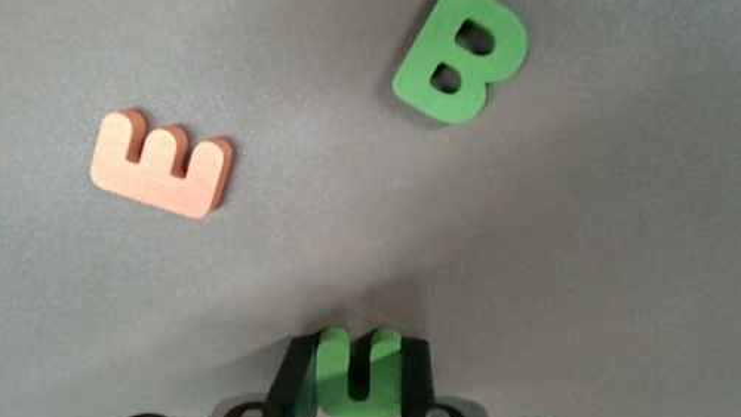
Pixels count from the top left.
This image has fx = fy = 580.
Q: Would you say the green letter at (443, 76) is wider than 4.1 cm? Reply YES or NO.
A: NO.
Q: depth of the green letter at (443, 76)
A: 14.5 cm.
